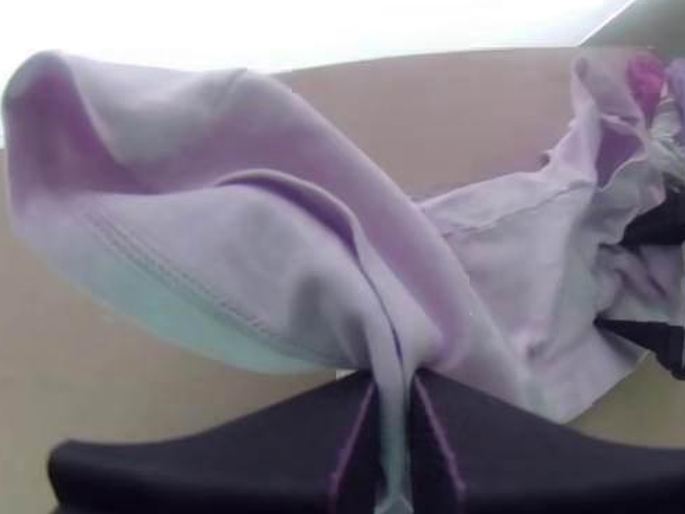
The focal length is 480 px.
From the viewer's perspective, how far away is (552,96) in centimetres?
45.0

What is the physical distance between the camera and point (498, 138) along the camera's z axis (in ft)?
1.307

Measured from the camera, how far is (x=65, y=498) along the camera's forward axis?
0.042 metres

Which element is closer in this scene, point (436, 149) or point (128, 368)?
point (128, 368)

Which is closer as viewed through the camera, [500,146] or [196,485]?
[196,485]

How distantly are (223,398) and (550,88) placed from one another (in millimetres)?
434

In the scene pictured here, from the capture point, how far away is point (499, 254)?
13.00 inches

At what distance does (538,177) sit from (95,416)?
1.158 feet

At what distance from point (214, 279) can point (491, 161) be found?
331mm

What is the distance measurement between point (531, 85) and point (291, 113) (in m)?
0.401

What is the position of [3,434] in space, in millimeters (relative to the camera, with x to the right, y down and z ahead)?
(-195, 98, 208)

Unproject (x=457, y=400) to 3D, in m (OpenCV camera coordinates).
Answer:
(0.019, 0.025, 0.078)

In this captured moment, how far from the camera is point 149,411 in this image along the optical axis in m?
0.244

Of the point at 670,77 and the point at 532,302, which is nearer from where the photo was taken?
the point at 532,302

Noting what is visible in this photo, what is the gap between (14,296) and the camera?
23.2 centimetres

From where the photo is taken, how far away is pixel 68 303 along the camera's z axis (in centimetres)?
24.4

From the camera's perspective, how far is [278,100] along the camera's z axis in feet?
0.404
